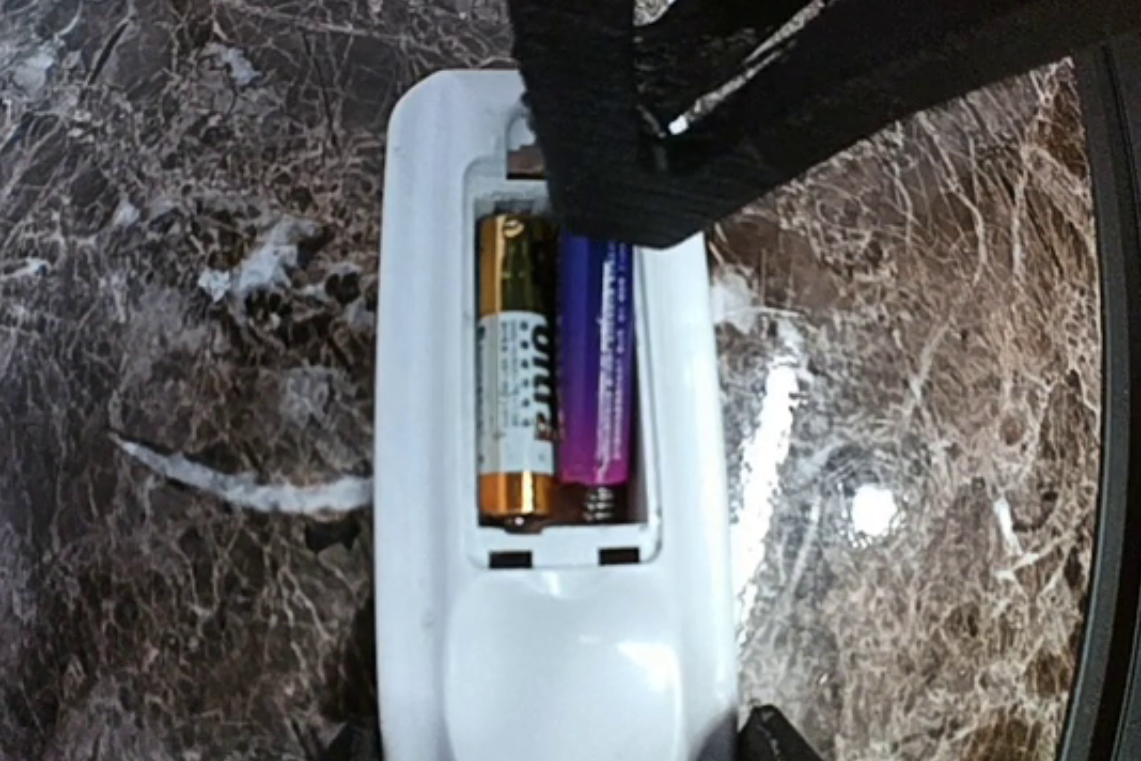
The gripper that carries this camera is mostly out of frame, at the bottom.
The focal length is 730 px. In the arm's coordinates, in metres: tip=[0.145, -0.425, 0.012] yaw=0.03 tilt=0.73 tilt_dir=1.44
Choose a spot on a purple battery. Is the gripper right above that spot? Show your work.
Purple battery: at (592, 283)
Where the gripper would land: (566, 749)
Error right in the picture ~ 0.002 m
Error up in the picture ~ 0.063 m
Picture right, in the arm's axes = (cos(yaw), sin(yaw)) = (cos(0.03), sin(0.03)) = (1.000, 0.030)
Picture up, in the arm's axes = (-sin(yaw), cos(yaw)) = (-0.030, 1.000)
Move = error right * picture right + error up * picture up = 0.002 * (1.000, 0.030) + 0.063 * (-0.030, 1.000) = (0.000, 0.063) m
Goal = tip + move = (0.145, -0.425) + (0.000, 0.063) = (0.145, -0.362) m
Length of the move = sqrt(0.000**2 + 0.063**2) = 0.063 m
Lined up (within 0.02 m)? 0.063 >= 0.02, so no
